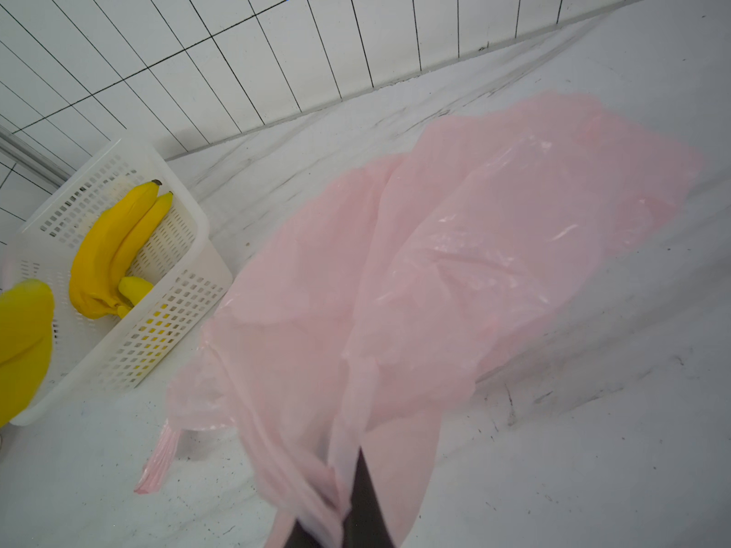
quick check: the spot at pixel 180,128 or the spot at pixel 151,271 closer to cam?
Should be the spot at pixel 151,271.
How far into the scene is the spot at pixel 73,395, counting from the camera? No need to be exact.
Depth: 28 centimetres.
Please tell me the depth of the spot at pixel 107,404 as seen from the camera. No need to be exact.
Close to 38 centimetres.
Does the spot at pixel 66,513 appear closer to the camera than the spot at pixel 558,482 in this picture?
no
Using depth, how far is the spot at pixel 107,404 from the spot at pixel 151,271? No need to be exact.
About 19 centimetres apart.
